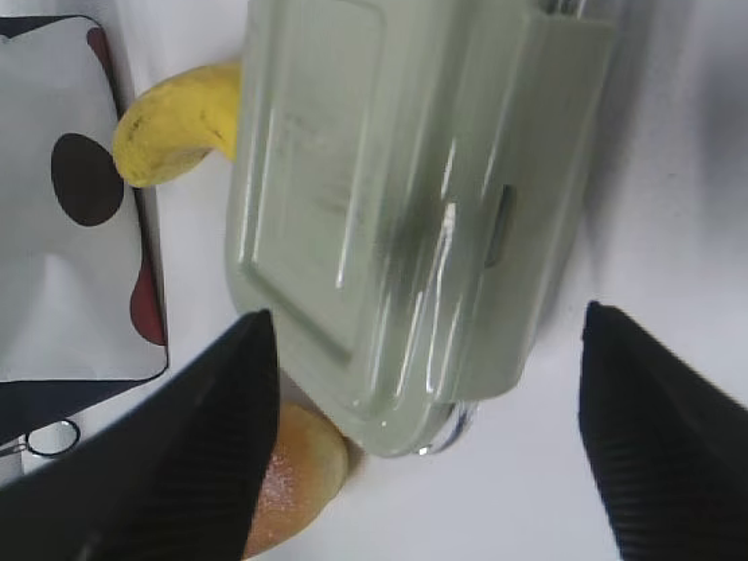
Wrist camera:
Q: If the photo were read like a map with north at the top, which of the yellow banana at pixel (186, 117) or the bread at pixel (306, 474) would be further north?
A) the yellow banana
B) the bread
A: A)
Q: If the bread at pixel (306, 474) were shoved straight away from the yellow banana at pixel (186, 117), which way would it slide in the camera's view, right or left?
A) left
B) right
A: B)
Q: If the robot clears objects from left to right in the image, which does it pick first, the bread at pixel (306, 474) or the yellow banana at pixel (186, 117)?
A) the yellow banana
B) the bread
A: A)
